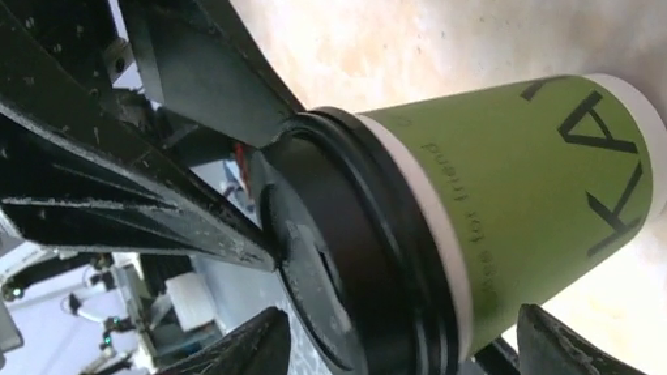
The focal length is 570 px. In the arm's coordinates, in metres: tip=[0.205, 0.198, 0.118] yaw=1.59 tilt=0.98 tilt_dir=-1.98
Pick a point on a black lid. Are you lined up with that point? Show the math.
Black lid: pixel (362, 273)
Spot straight below the gripper: (403, 317)
Error right in the image ≈ 0.003 m
Error up in the image ≈ 0.021 m
Image right, in the arm's axes = (cos(yaw), sin(yaw)) = (cos(1.59), sin(1.59)) = (-0.019, 1.000)
Image up, in the arm's axes = (-sin(yaw), cos(yaw)) = (-1.000, -0.019)
Move = error right · image right + error up · image up = 0.003 · (-0.019, 1.000) + 0.021 · (-1.000, -0.019) = (-0.021, 0.003) m
Target = tip + move = (0.205, 0.198) + (-0.021, 0.003) = (0.184, 0.201) m
Length of the move = √((-0.021)² + 0.003²) = 0.021 m
Lined up (within 0.02 m)? 0.021 ≥ 0.02, so no
